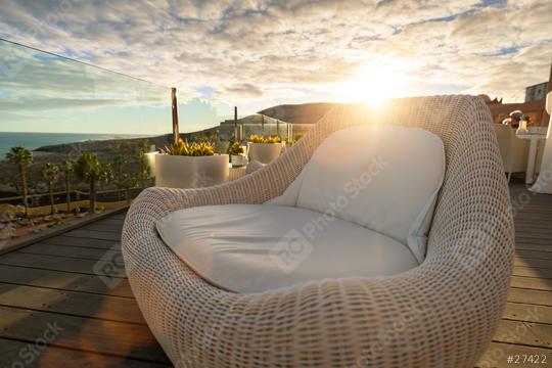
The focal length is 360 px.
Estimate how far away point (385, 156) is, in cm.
126.4
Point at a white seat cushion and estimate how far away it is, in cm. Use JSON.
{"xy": [277, 245], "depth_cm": 106.6}
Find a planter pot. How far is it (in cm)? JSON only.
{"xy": [190, 171], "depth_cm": 243.0}
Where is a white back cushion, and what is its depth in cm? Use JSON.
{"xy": [375, 181], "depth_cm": 125.1}
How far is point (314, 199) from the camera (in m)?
1.439
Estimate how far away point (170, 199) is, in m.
1.416
